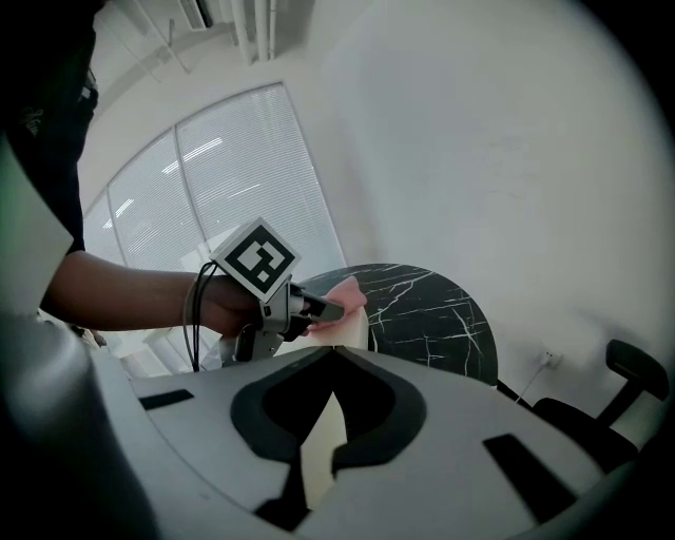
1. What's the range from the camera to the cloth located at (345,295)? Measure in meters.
I'd say 0.281 m.
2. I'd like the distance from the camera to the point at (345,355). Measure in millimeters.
About 88 mm from the camera.
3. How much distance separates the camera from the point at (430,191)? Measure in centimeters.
The point at (430,191) sits about 60.3 cm away.
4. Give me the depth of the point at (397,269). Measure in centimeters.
The camera is 55.9 cm from the point at (397,269).
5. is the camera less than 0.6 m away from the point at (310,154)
nope
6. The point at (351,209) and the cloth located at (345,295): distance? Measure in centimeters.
I get 116.3 cm.
